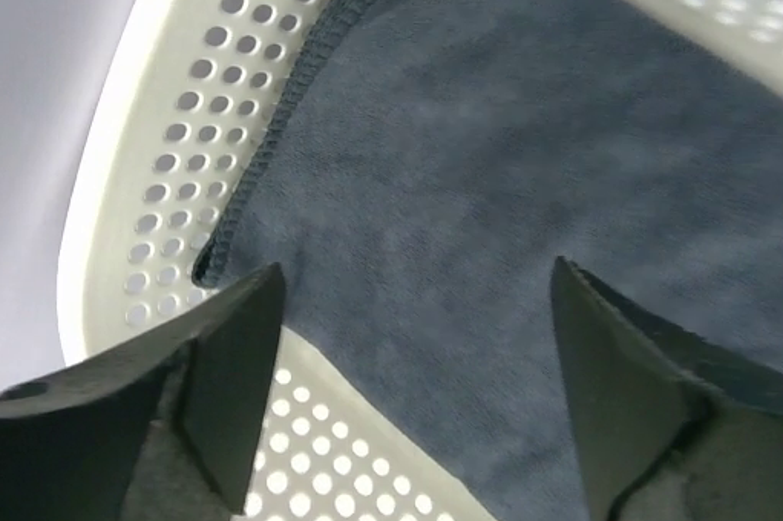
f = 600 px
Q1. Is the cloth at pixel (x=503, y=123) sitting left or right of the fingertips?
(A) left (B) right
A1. B

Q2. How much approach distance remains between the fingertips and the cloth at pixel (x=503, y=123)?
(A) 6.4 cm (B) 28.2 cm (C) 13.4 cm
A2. A

